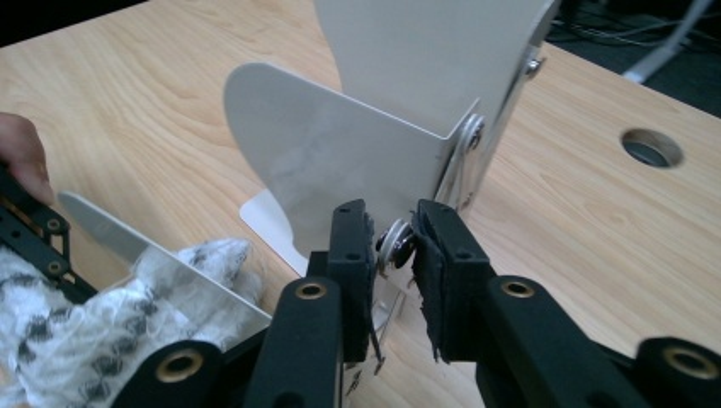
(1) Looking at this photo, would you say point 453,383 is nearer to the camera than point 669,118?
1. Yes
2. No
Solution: 1. Yes
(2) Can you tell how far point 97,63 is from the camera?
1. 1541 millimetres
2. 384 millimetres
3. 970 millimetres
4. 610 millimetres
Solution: 2. 384 millimetres
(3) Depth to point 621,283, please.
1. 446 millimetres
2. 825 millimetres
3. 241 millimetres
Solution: 3. 241 millimetres
